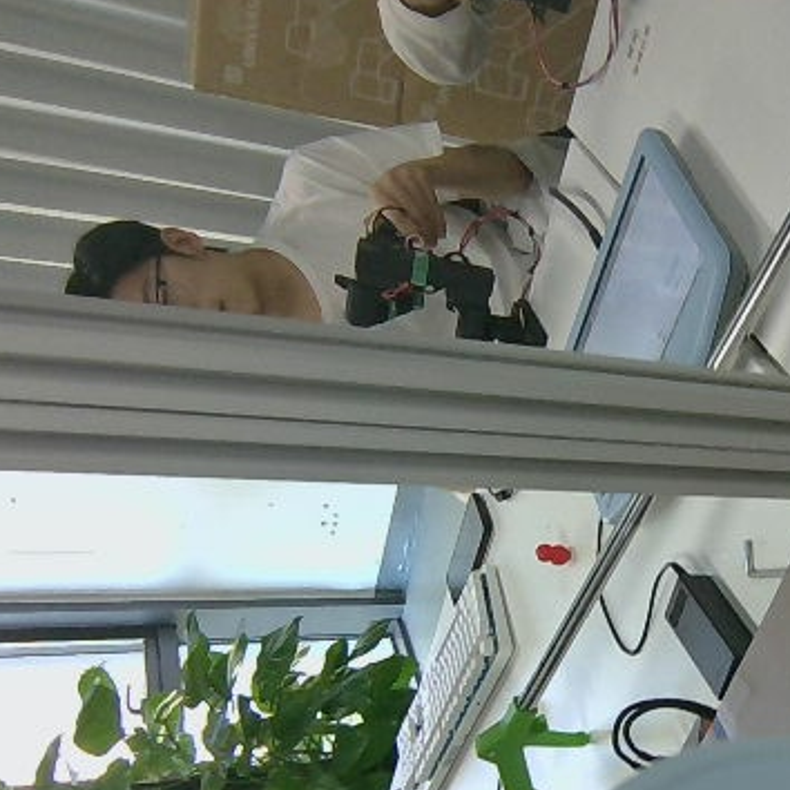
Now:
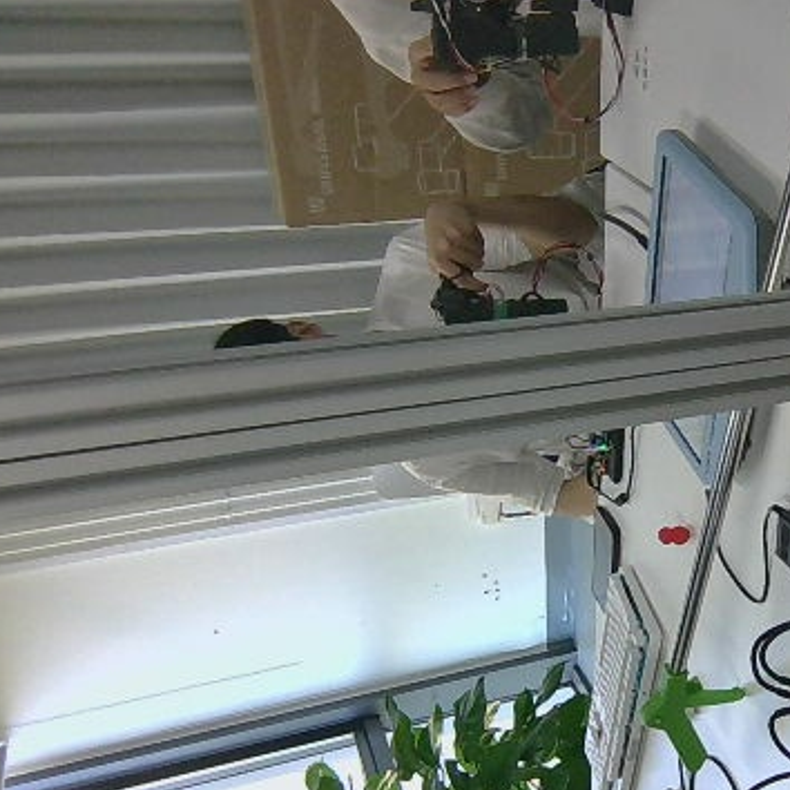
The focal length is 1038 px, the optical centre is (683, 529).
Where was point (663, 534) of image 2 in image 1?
[542, 550]
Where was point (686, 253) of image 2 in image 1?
[643, 268]
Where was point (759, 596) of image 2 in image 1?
[632, 648]
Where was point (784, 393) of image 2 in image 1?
[740, 490]
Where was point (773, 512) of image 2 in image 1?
[671, 568]
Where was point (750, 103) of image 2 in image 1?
[752, 133]
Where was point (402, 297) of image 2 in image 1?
[305, 216]
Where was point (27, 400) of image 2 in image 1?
out of view
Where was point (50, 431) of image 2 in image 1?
out of view
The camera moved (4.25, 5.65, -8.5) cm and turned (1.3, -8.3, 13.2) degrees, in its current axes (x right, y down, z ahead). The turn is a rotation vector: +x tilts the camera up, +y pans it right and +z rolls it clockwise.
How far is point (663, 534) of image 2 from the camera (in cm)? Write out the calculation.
In image 1: (542, 550)
Lens distortion: small
Without the rotation = (542, 550) rotated by (-1.3, 8.3, -13.2) degrees = (703, 587)
Parallax in y = 587 − 534 = 53 px
Pixels from centre = 587 − 529 = 58 px
Depth = (focal length × move down − pixels from centre × move ahead) ÷ parallax = (1038 × 5.65 − 58 × (-8.5)) ÷ 53 = (5864.7 − (-493)) ÷ 53 = 6357.7 ÷ 53 = 120.0 cm
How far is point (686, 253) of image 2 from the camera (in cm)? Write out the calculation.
In image 1: (643, 268)
Lens distortion: small
Without the rotation = (643, 268) rotated by (-1.3, 8.3, -13.2) degrees = (736, 291)
Parallax in x = 736 − 686 = 50 px
Pixels from centre = 736 − 683 = 53 px
Depth = (focal length × move right − pixels from centre × move ahead) ÷ parallax = (1038 × 4.25 − 53 × (-8.5)) ÷ 50 = (4411.5 − (-450.5)) ÷ 50 = 4862 ÷ 50 = 97.2 cm
